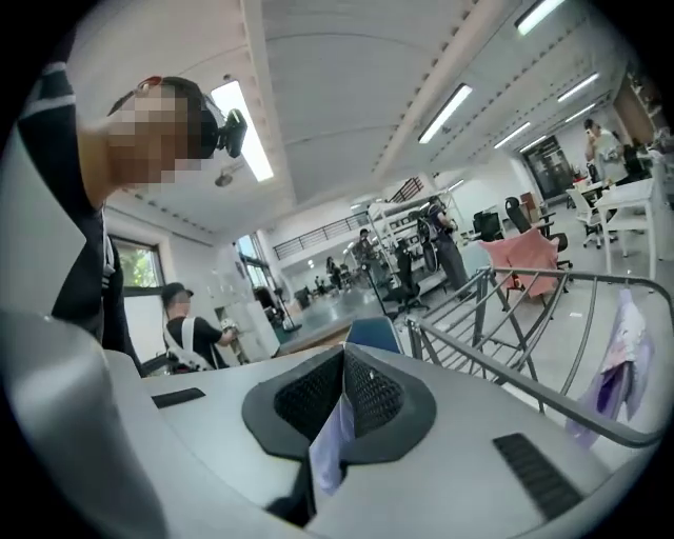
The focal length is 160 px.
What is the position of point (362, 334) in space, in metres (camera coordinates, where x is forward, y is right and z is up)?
(0.959, 0.105, -0.413)

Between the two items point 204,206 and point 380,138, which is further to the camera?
point 380,138

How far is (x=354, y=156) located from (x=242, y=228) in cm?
251.2

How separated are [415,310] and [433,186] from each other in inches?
123.81

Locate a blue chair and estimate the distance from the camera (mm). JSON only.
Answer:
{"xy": [376, 333], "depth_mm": 893}

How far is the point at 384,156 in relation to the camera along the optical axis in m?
2.666

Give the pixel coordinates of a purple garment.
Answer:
(615, 371)

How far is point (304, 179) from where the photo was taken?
256.0cm

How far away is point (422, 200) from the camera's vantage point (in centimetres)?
303.1

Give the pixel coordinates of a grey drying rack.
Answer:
(496, 371)

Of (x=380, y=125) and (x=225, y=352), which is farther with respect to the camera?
(x=380, y=125)

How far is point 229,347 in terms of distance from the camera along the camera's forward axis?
1577 mm

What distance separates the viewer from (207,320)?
1.545m

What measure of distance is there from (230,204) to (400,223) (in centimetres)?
312.0

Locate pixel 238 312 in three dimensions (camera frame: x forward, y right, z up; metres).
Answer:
(1.916, -1.494, -0.599)

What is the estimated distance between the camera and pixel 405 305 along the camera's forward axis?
2543 millimetres

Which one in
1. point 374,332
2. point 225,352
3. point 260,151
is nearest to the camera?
point 374,332

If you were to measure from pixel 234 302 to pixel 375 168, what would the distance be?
12.168 feet

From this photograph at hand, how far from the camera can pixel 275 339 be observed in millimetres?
2791

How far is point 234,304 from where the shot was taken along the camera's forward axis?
75.10 inches
